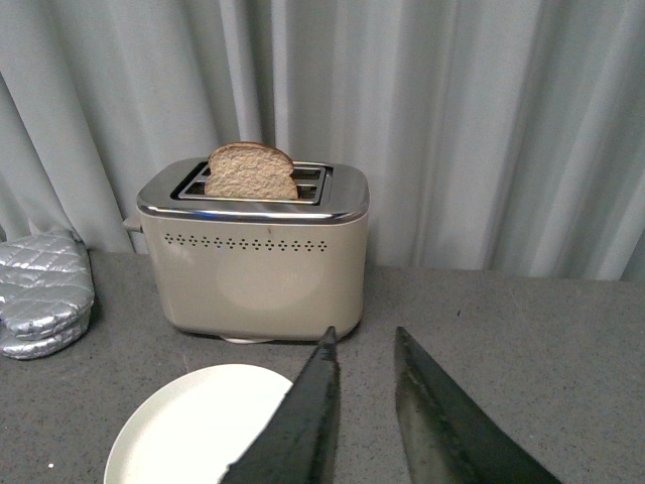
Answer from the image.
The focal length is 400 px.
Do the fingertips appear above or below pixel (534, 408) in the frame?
above

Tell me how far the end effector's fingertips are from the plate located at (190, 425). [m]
about 0.359 metres

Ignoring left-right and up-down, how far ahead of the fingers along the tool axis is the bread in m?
about 0.340 metres

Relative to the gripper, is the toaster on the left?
yes

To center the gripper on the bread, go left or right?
left

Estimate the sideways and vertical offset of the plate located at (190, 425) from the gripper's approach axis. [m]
left: 0.139 metres, then down: 0.280 metres

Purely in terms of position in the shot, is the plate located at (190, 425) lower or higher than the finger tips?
lower

